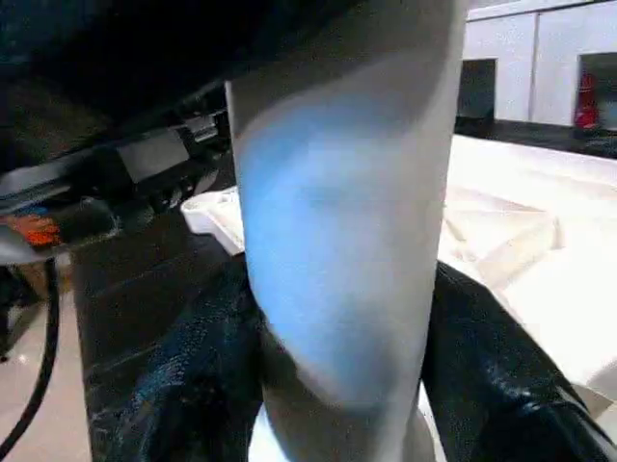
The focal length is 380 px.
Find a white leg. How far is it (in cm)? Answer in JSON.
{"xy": [343, 124], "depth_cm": 5.9}
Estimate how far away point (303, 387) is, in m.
0.083
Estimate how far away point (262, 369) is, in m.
0.086
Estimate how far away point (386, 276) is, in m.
0.071
